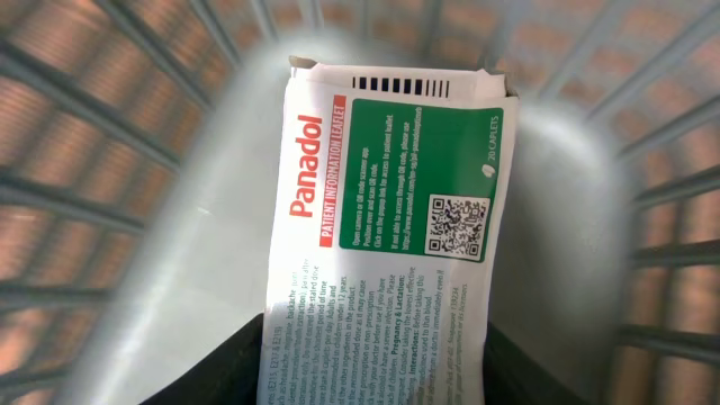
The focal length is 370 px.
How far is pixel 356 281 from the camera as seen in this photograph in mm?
73

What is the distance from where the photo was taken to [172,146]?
0.21 metres

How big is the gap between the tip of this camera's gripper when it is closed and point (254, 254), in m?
0.12

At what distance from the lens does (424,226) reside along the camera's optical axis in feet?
0.24

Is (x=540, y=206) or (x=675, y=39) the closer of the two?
(x=675, y=39)

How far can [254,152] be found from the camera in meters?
0.22

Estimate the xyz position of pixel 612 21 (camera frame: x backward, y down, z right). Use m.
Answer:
(-0.145, -0.073, 0.100)

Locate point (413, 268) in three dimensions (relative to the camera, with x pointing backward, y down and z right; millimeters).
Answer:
(-73, 13, 10)

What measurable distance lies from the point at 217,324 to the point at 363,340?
0.476 ft

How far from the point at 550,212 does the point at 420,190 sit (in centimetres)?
14.6

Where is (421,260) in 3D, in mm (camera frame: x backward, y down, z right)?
(-73, 11, 12)

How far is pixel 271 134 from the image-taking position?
0.723 feet

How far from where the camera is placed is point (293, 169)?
73 mm

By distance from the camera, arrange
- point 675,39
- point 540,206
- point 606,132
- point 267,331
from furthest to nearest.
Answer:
point 540,206, point 606,132, point 675,39, point 267,331

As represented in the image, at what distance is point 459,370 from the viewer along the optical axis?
0.237 ft

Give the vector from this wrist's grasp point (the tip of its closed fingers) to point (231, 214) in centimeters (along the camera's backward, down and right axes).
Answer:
(-11.2, -2.7, -7.4)

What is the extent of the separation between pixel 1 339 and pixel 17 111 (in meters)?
0.10

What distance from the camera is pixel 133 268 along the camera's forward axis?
20.0cm

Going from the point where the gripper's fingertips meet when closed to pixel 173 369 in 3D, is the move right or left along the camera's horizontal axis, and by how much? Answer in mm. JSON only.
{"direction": "left", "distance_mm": 96}

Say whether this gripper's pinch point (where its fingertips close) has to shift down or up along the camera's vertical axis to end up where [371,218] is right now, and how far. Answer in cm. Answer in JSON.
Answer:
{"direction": "up", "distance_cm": 3.1}

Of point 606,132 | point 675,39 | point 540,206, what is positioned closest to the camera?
point 675,39

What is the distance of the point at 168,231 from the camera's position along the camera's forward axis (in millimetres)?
205

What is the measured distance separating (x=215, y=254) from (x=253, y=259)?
0.072ft

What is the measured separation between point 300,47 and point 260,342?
20.1cm

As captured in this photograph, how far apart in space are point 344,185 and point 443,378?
4.3 centimetres

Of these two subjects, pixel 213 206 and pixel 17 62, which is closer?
pixel 17 62
